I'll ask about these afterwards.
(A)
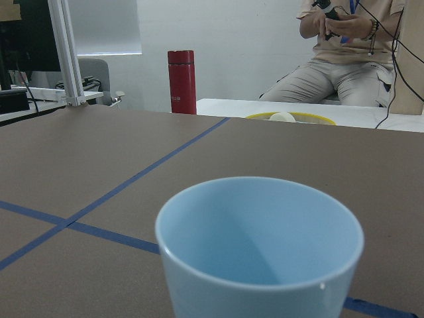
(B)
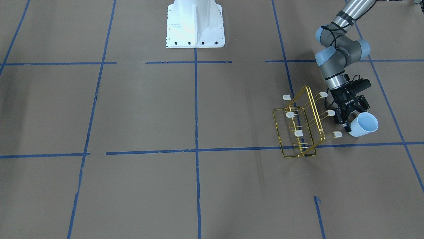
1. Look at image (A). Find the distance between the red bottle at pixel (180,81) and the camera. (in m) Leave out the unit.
0.742
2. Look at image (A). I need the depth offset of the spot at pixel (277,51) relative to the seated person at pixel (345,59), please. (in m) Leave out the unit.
0.939
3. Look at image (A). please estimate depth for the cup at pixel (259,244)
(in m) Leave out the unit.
0.156
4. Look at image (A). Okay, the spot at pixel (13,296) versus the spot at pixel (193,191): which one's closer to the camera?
spot at pixel (193,191)
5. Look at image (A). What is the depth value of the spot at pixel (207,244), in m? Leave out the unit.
0.149
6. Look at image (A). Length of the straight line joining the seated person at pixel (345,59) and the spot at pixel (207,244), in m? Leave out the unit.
1.465
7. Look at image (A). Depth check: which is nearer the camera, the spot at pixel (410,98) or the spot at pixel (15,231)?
spot at pixel (15,231)
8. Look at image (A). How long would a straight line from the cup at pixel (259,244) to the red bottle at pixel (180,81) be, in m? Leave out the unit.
0.638
